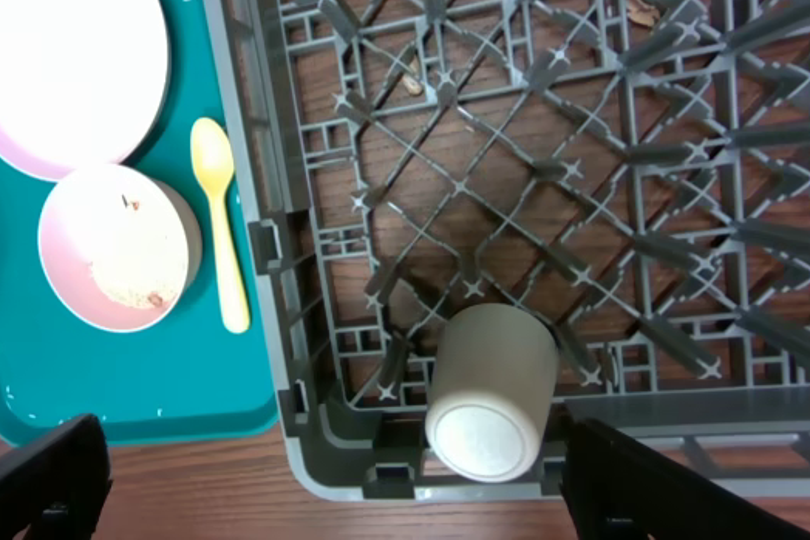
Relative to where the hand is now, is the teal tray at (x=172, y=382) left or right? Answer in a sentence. To line up with the teal tray at (x=172, y=382), the gripper must shift left.
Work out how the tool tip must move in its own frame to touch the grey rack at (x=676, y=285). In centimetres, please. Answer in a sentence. The hand-frame displacement from the fingertips to the grey rack at (x=676, y=285) is 20.8 centimetres right, 7.0 centimetres down and 20.1 centimetres forward.
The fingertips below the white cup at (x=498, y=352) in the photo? Yes.
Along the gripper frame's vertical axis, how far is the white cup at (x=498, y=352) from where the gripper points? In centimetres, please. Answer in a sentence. The gripper's vertical error to the white cup at (x=498, y=352), expressed in its own frame, is 8.7 centimetres down.
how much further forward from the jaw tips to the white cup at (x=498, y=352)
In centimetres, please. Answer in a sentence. The forward distance from the fingertips along the gripper's pointing direction to the white cup at (x=498, y=352) is 15.5 centimetres.
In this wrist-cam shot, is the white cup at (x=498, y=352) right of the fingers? yes
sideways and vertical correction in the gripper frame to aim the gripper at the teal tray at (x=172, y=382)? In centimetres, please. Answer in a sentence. The sideways and vertical offset from the gripper's axis to the teal tray at (x=172, y=382) is 13.6 centimetres left and 19.5 centimetres down.
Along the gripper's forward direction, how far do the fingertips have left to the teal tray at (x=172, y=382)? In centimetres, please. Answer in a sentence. The approach-axis offset between the TCP and the teal tray at (x=172, y=382) is 26.3 centimetres.
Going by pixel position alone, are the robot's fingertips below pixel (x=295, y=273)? Yes.
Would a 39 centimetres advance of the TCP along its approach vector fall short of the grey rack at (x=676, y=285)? no
